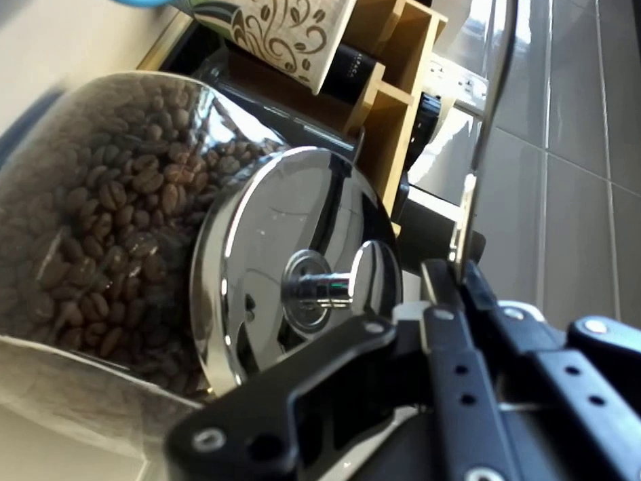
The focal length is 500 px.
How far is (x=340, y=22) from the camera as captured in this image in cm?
28.4

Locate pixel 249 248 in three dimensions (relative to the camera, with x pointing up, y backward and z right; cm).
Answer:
(-0.3, -18.8, -2.6)

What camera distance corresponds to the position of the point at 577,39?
2.625ft

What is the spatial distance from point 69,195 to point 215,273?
0.064 metres

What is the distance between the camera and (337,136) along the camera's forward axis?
15.30 inches

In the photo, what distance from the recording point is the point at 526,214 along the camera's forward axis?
0.571 metres

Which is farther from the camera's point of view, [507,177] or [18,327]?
[507,177]

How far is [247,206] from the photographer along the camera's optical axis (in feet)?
0.609

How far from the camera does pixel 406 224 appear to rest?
0.372 metres

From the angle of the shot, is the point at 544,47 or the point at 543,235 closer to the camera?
the point at 543,235

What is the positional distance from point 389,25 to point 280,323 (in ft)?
1.136

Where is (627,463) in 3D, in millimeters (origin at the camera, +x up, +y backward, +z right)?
(-32, -68, 44)

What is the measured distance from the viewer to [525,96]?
2.233ft

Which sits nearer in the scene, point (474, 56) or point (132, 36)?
point (132, 36)

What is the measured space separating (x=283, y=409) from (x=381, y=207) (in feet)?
0.563

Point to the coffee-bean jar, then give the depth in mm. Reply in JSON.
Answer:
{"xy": [116, 219], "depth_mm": 187}

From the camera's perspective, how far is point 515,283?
0.519 metres

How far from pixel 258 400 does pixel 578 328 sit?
0.247 feet
